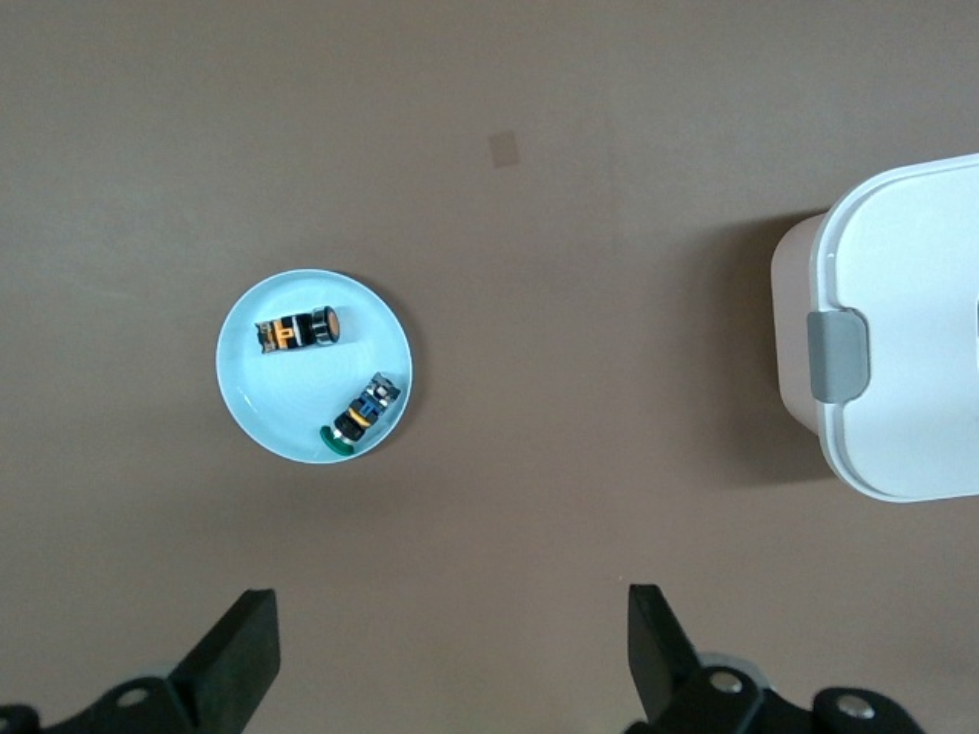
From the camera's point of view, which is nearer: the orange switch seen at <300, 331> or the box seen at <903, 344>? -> box
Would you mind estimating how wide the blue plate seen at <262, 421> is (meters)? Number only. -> 0.191
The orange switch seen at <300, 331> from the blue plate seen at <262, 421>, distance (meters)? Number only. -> 0.118
